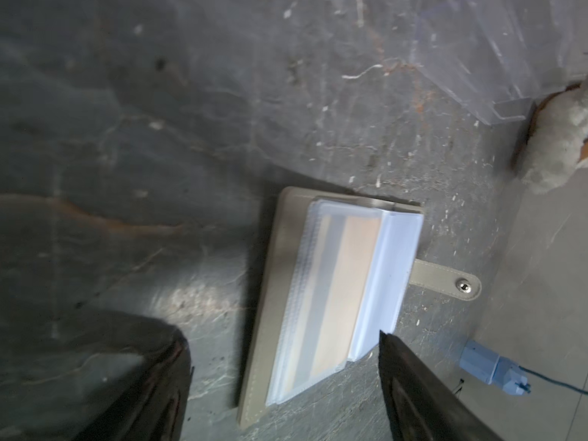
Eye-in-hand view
quick q: the surface at (580, 344) farther from cam than the surface at (453, 274)?
1) Yes 2) No
Answer:
1
If I drew a straight line from the surface at (429, 403) to the surface at (453, 274), how long would it be?
1) 4 cm 2) 2 cm 3) 18 cm 4) 8 cm
Answer:
3
Which sits in front relative to the camera, the surface at (259, 107) or the surface at (327, 356)?
1) the surface at (259, 107) 2) the surface at (327, 356)
Answer:
1
Compare the surface at (515, 225) with the surface at (54, 160): which one is closer to the camera?
1) the surface at (54, 160) 2) the surface at (515, 225)
Answer:
1
What distance is the surface at (429, 403) from the camera at?
1) 7 cm 2) 22 cm 3) 12 cm
Answer:
1
Estimate, in the real 3D scene, the distance from the surface at (580, 344) to the surface at (515, 225).
1) 50 cm 2) 201 cm 3) 25 cm 4) 101 cm
Answer:
3
